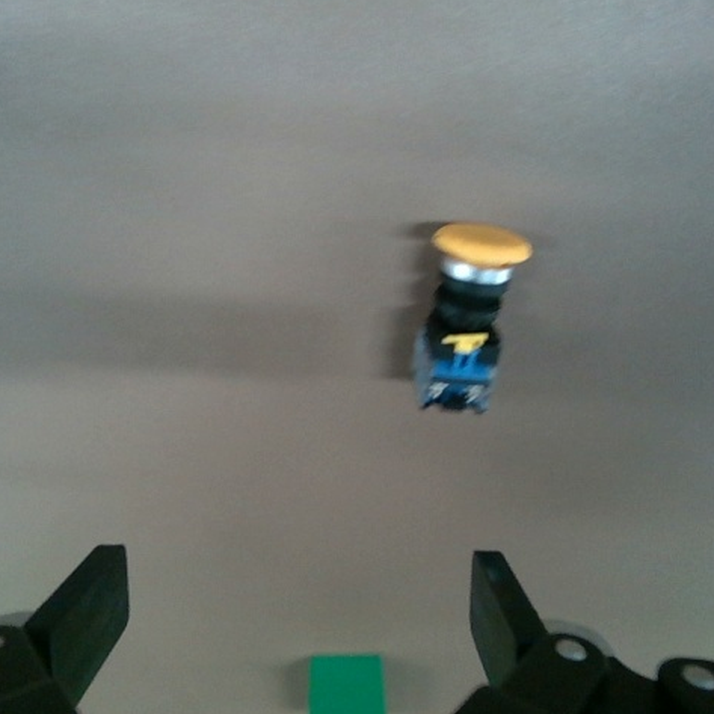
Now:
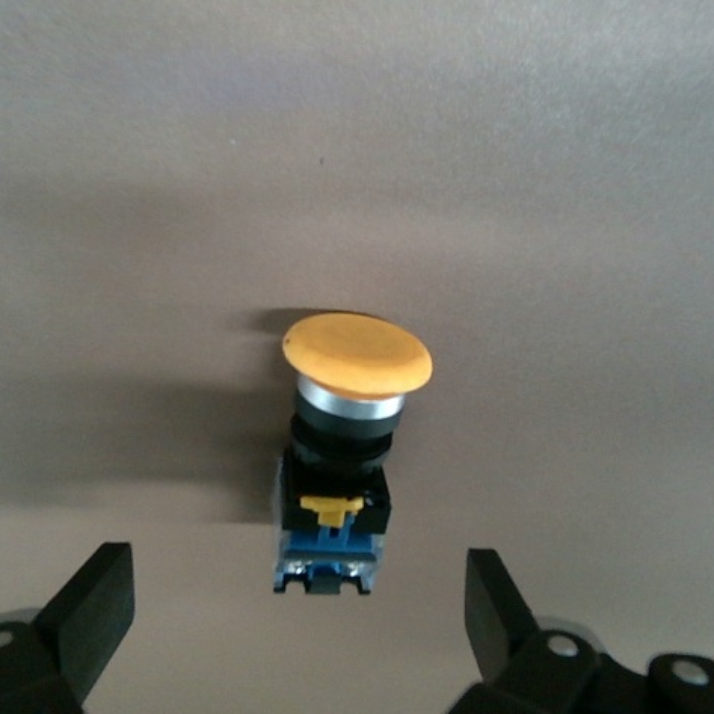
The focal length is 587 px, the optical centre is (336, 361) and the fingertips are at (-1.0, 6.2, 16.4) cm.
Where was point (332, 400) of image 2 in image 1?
[464, 271]
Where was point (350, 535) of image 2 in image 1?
[474, 365]
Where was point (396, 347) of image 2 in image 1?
[509, 239]
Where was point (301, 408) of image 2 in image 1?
[443, 280]
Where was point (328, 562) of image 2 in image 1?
[458, 387]
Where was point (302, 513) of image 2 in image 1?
[442, 348]
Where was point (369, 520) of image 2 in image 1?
[487, 354]
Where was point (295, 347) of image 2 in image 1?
[440, 239]
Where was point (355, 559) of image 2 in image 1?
[476, 384]
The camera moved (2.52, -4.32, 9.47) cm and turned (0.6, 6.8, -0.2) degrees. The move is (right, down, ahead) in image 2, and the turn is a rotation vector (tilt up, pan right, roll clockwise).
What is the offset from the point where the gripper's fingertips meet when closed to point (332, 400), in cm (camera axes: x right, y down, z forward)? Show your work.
In image 1: (464, 271)
Lens distortion: small
Corrected for the turn = (464, 271) rotated by (-0.6, -6.8, 0.2) degrees = (393, 279)
Disparity in y = 279 − 400 = -121 px
Pixels from centre = 279 − 361 = -82 px
Depth = (focal length × move down − pixels from centre × move ahead) / disparity = (587 × (-4.32) − (-82) × 9.47) / (-121) = (-2535.84 − (-776.54)) / (-121) = -1759.3 / (-121) = 14.5 cm
Right of the camera = (x − centre x) × depth / focal length = (332 − 336) × 14.5 / 587 = -0.1 cm
Down from the camera = (y − centre y) × depth / focal length = (400 − 361) × 14.5 / 587 = 1.0 cm
From the fingertips = (right, down, depth) − fingertips = (-0.1, 1.0, 14.5) − (-1.0, 6.2, 16.4) = (0.9, -5.2, -1.9) cm
Between the fingers? no
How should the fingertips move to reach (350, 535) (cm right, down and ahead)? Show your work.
In image 1: (474, 365)
Lens distortion: small
Corrected for the turn = (474, 365) rotated by (-0.6, -6.8, 0.2) degrees = (402, 371)
Disparity in y = 371 − 535 = -164 px
Pixels from centre = 371 − 361 = 10 px
Depth = (focal length × move down − pixels from centre × move ahead) / disparity = (587 × (-4.32) − 10 × 9.47) / (-164) = (-2535.84 − 94.7) / (-164) = -2630.54 / (-164) = 16.0 cm
Right of the camera = (x − centre x) × depth / focal length = (350 − 336) × 16.0 / 587 = 0.4 cm
Down from the camera = (y − centre y) × depth / focal length = (535 − 361) × 16.0 / 587 = 4.7 cm
From the fingertips = (right, down, depth) − fingertips = (0.4, 4.7, 16.0) − (-1.0, 6.2, 16.4) = (1.4, -1.5, -0.4) cm
Between the fingers? maybe
